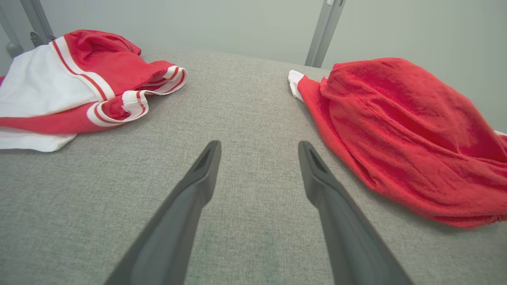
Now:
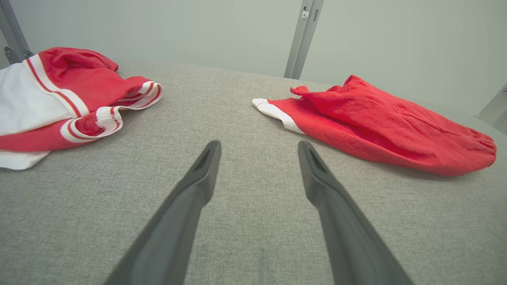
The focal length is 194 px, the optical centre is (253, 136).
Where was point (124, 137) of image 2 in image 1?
[150, 123]
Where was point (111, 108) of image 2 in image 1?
[137, 92]
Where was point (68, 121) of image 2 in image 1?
[94, 104]
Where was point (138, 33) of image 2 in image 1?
[157, 19]
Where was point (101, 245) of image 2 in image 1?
[130, 231]
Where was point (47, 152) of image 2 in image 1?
[74, 135]
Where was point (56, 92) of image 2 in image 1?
[82, 75]
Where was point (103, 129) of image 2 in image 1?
[128, 113]
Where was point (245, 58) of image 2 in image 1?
[265, 45]
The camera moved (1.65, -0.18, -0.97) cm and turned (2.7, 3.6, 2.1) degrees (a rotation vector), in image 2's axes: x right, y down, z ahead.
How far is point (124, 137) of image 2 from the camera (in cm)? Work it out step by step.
Same point in image 1: (150, 123)
Lens distortion: small
Without the rotation = (150, 123) rotated by (-2.7, -3.6, -2.1) degrees = (134, 136)
Shift in x = 134 − 124 = 10 px
Pixels from centre = 134 − 253 = -119 px
Depth = (focal length × move right − pixels from centre × move ahead) ÷ shift = (194 × 1.65 − (-119) × (-0.97)) ÷ 10 = (320.1 − 115.43) ÷ 10 = 204.67 ÷ 10 = 20.5 cm
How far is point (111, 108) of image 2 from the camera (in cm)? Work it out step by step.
Same point in image 1: (137, 92)
Lens distortion: small
Without the rotation = (137, 92) rotated by (-2.7, -3.6, -2.1) degrees = (120, 105)
Shift in x = 120 − 111 = 9 px, too small to triangulate
Depth ≈ 19.1 cm
